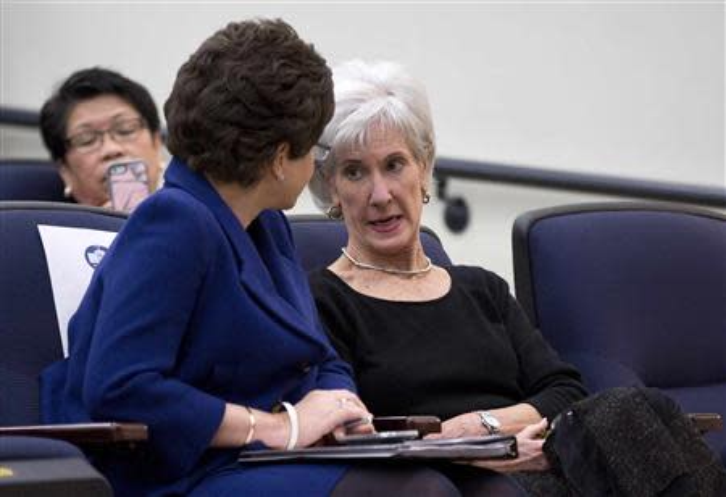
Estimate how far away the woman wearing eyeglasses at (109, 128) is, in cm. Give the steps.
Opposite edges: (101, 67), (101, 207)
True span ≈ 32.3 cm
Apparent span = 207 - 67 = 140 px
Focal length ≈ 3400 px
Depth = focal length * true span / apparent span = 3400 * 32.3 / 140 = 784.4 cm
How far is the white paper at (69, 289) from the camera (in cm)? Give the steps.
Opposite edges: (114, 232), (63, 353)
True span ≈ 20.6 cm
Apparent span = sqrt((114 - 63)^2 + (353 - 232)^2) = 131 px
Depth = focal length * true span / apparent span = 3400 * 20.6 / 131 = 534.7 cm
